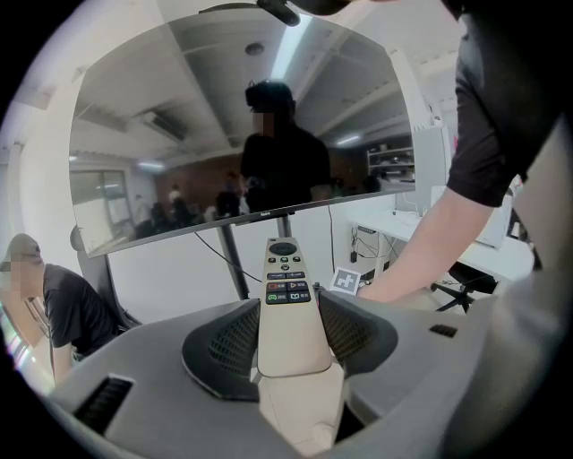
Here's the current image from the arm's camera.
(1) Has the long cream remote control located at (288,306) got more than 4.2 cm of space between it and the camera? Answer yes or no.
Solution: yes
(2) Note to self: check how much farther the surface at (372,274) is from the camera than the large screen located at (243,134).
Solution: 110.8 cm
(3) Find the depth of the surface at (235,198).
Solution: 26.8 cm
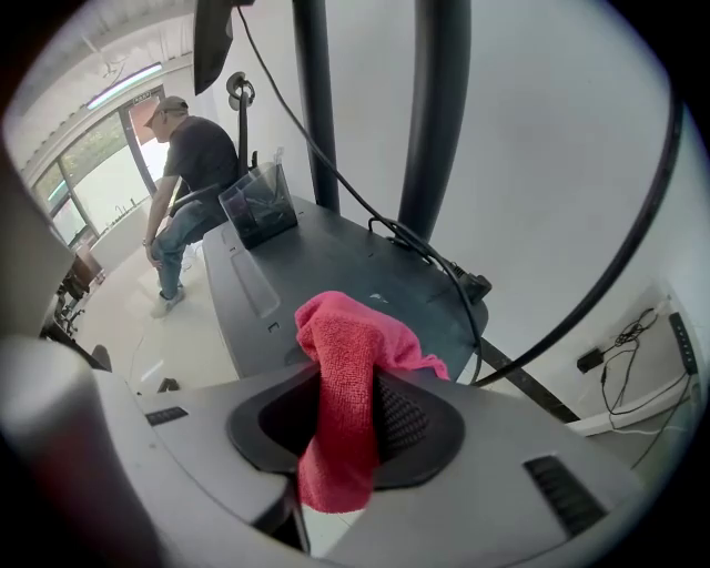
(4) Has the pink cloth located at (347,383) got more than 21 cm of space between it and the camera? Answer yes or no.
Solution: no
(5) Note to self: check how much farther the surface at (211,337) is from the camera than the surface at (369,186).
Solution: 24.8 cm
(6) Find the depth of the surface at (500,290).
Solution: 47.2 cm
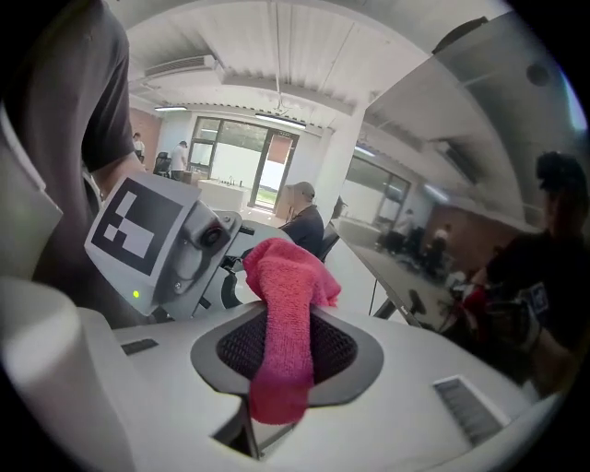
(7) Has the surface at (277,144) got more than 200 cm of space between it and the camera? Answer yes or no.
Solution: yes
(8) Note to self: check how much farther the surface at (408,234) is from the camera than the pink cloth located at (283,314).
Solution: 16.4 cm
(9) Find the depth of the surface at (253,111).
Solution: 329.5 cm
